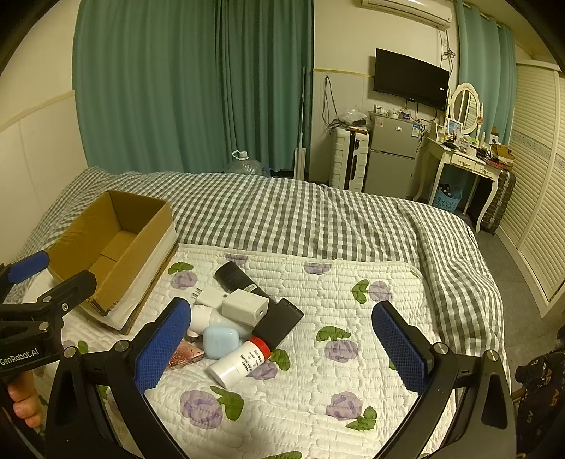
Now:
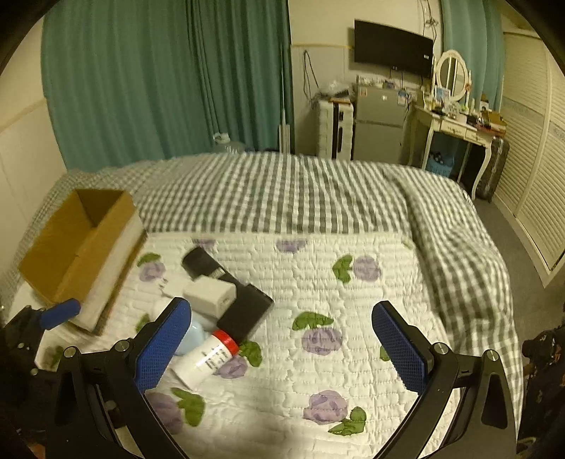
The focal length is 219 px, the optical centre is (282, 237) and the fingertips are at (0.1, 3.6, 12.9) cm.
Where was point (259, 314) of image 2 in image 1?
[291, 325]
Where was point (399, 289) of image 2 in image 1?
[406, 311]
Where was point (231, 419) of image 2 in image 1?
[268, 414]
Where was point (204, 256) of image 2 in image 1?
[238, 271]
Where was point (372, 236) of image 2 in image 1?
[386, 265]
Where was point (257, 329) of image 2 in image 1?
[285, 339]
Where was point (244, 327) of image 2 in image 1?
[277, 336]
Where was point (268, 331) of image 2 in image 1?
[295, 341]
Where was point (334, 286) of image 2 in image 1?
[352, 306]
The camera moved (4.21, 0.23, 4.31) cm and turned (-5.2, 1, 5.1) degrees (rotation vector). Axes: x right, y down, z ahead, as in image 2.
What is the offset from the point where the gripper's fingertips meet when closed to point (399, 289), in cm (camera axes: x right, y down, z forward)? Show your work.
Same point in image 1: (406, 311)
Lens distortion: too large to triangulate
Estimated depth ≈ 26.8 cm
Right of the camera ≈ 16.4 cm
Down from the camera ≈ 7.3 cm
From the fingertips = (right, down, depth) - fingertips = (16.4, 7.3, 26.8) - (0.1, 3.6, 12.9) = (16.3, 3.7, 13.9) cm
If I closed now, would that point be between the fingertips? no
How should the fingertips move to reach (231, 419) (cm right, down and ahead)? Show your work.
Same point in image 1: (268, 414)
Lens distortion: too large to triangulate
Estimated depth ≈ 13.7 cm
Right of the camera ≈ -4.4 cm
Down from the camera ≈ 15.9 cm
From the fingertips = (right, down, depth) - fingertips = (-4.4, 15.9, 13.7) - (0.1, 3.6, 12.9) = (-4.5, 12.3, 0.8) cm
If I closed now, would that point be between the fingertips? no
